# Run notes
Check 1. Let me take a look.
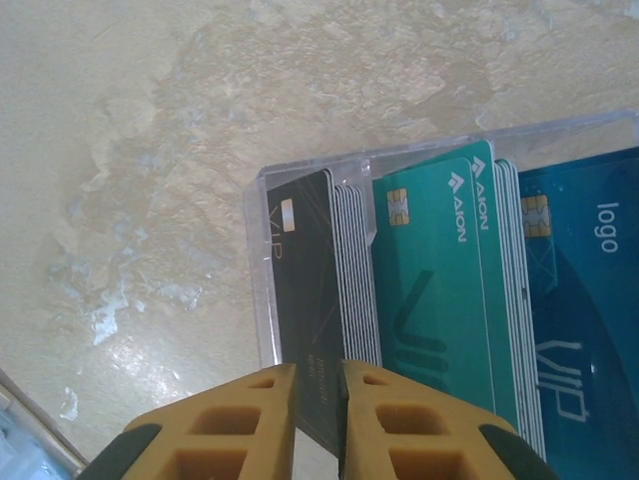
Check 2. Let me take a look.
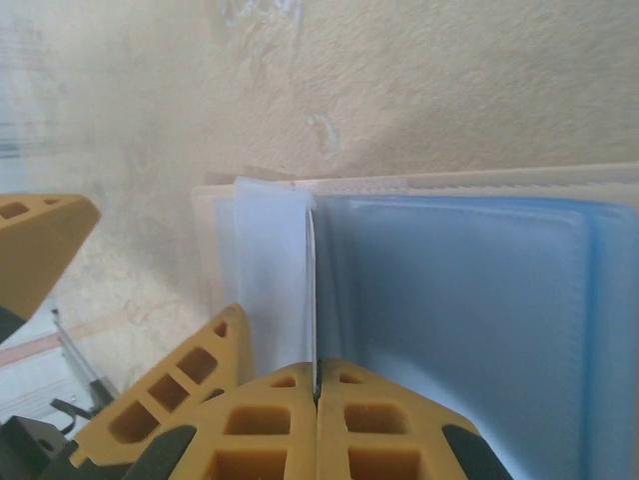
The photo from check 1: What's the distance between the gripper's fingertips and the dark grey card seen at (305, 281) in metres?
0.035 metres
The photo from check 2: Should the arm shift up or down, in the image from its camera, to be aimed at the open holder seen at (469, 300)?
Up
